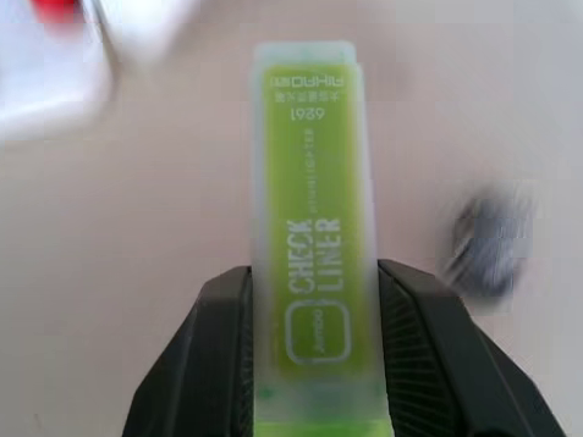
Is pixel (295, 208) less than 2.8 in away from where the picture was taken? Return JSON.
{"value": false}
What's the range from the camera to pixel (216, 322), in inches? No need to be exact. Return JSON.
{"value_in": 3}
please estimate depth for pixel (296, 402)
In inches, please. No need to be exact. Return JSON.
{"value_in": 3}
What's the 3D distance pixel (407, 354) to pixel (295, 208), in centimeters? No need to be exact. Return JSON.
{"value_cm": 3}
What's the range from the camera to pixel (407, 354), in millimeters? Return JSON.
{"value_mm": 73}
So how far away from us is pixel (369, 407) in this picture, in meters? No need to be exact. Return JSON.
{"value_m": 0.08}
